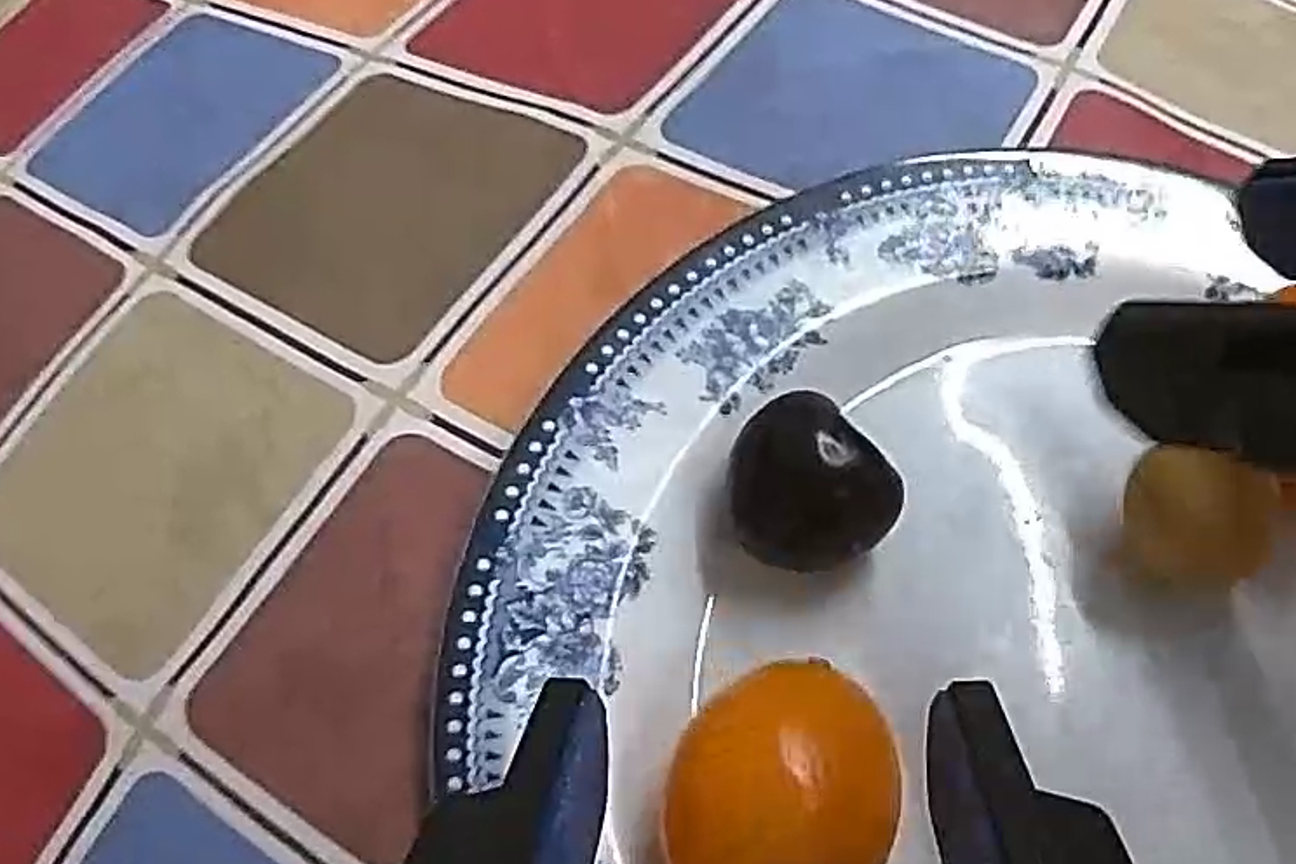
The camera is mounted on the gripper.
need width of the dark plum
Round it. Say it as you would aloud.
three centimetres
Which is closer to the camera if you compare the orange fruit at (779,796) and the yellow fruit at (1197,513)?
the orange fruit
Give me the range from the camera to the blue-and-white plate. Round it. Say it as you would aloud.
seventeen centimetres
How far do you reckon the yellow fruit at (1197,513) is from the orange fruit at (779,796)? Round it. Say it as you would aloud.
eight centimetres
